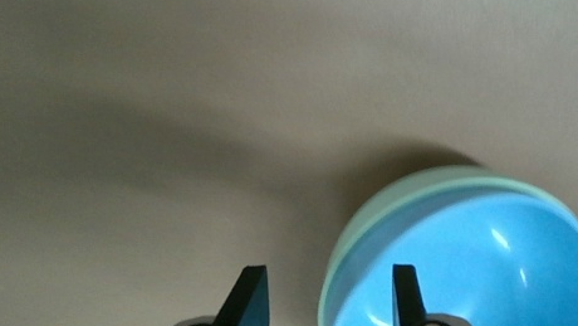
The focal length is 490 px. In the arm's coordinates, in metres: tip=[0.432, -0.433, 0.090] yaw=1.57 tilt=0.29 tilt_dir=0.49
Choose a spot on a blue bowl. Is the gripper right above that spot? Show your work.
Blue bowl: pixel (503, 258)
Where the gripper would land: (313, 163)
Gap right in the image ~ 0.098 m
Gap up in the image ~ -0.054 m
Image right, in the arm's axes = (cos(yaw), sin(yaw)) = (cos(1.57), sin(1.57)) = (0.001, 1.000)
Image up, in the arm's axes = (-sin(yaw), cos(yaw)) = (-1.000, 0.001)
Move = gap right * image right + gap up * image up = 0.098 * (0.001, 1.000) + (-0.054) * (-1.000, 0.001) = (0.054, 0.098) m
Target = tip + move = (0.432, -0.433) + (0.054, 0.098) = (0.486, -0.335) m
Distance to move = sqrt(0.054**2 + 0.098**2) = 0.112 m
Lined up (within 0.02 m)? 0.112 >= 0.02, so no
